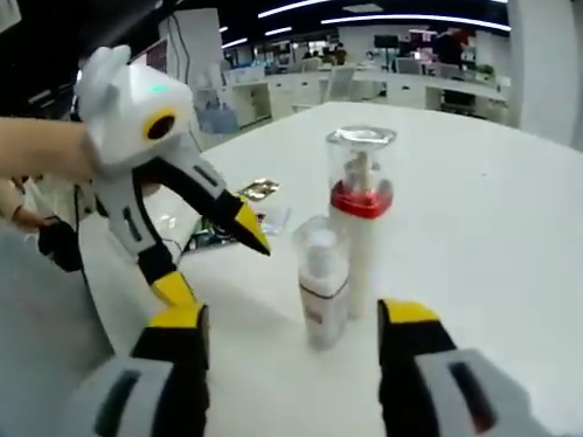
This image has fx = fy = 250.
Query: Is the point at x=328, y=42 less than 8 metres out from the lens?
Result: Yes.
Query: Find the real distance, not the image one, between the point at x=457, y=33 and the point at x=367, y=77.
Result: 3.94 metres.
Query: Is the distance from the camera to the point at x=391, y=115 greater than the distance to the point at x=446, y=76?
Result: No.
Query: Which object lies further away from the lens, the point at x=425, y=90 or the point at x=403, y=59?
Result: The point at x=403, y=59.
